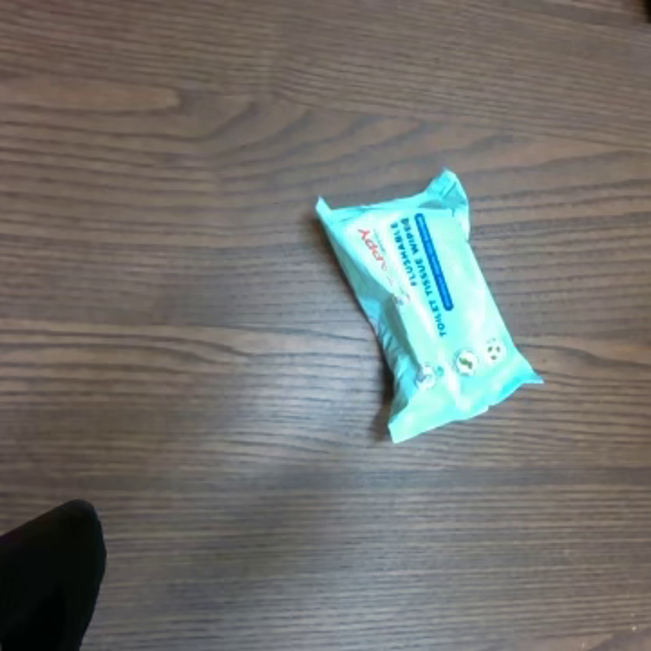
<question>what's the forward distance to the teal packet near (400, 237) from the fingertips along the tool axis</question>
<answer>21 centimetres</answer>
